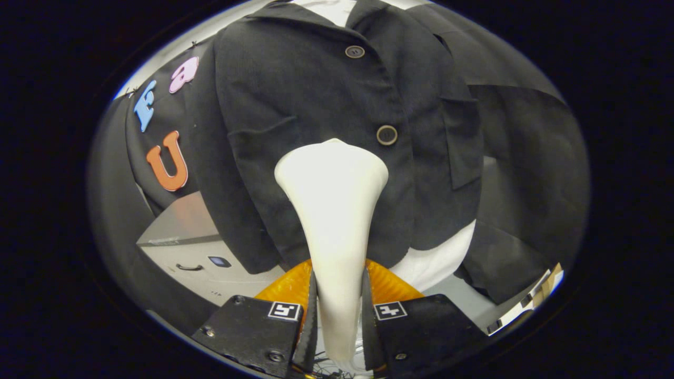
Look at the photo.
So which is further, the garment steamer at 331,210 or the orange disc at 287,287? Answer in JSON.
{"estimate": "garment steamer"}

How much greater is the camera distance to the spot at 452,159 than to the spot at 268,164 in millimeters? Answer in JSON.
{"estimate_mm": 47}

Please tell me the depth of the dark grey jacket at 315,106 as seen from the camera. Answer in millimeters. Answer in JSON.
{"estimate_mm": 145}

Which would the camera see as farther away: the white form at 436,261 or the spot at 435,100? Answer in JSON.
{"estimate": "white form at 436,261"}

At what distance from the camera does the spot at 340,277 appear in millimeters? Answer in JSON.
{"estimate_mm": 101}

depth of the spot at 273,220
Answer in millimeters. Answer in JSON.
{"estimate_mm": 176}

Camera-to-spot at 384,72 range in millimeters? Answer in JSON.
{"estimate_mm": 141}

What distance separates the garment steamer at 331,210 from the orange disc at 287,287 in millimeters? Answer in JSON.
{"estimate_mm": 70}

